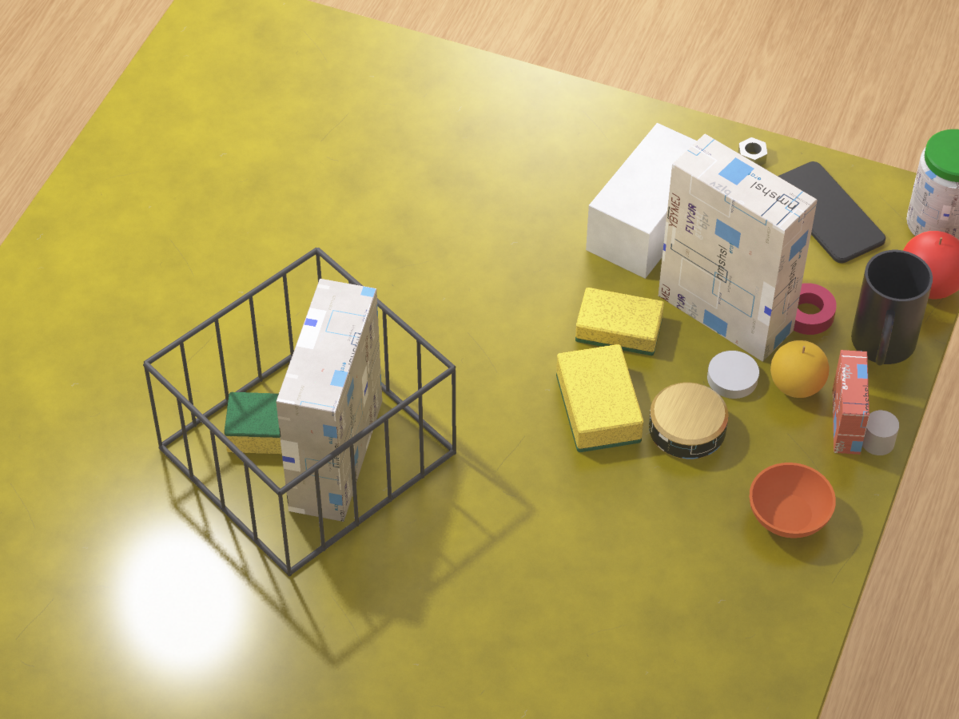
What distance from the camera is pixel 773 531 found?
2340 mm

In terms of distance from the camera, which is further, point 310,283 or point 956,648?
point 956,648

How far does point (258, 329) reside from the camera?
99.88 inches

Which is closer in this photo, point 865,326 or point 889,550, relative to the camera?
point 865,326

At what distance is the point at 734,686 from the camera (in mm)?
2254

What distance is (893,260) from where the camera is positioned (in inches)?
97.49

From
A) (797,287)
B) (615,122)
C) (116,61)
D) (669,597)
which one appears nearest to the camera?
(669,597)

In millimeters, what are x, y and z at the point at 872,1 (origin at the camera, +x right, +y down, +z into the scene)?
(682, -623, 3871)

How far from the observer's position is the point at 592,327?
2.50m

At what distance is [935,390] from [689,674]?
1.22 meters

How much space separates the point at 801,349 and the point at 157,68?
35.68 inches

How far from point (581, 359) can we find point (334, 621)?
0.41 m

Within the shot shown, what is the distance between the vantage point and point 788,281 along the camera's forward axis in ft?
7.98

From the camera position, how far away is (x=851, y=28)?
382.9 centimetres

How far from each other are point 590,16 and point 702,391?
5.046 feet

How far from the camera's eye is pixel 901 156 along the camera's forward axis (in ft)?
11.96

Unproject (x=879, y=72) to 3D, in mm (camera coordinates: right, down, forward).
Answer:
(675, -485, 3763)
